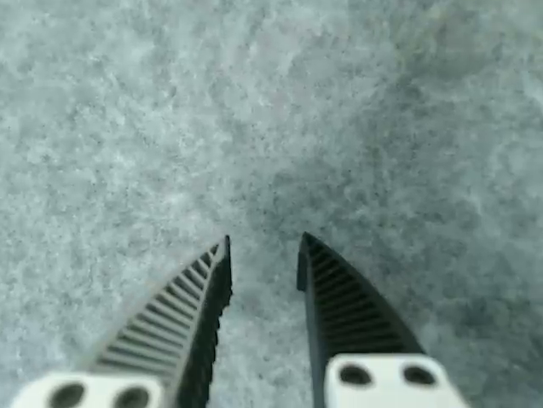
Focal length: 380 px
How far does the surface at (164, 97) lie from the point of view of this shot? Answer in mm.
151 mm
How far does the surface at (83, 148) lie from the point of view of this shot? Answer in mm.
158 mm
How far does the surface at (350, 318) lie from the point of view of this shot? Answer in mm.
93 mm
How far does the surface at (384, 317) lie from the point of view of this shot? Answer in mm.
92 mm
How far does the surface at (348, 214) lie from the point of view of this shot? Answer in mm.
135 mm
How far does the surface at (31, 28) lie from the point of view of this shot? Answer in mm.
166 mm
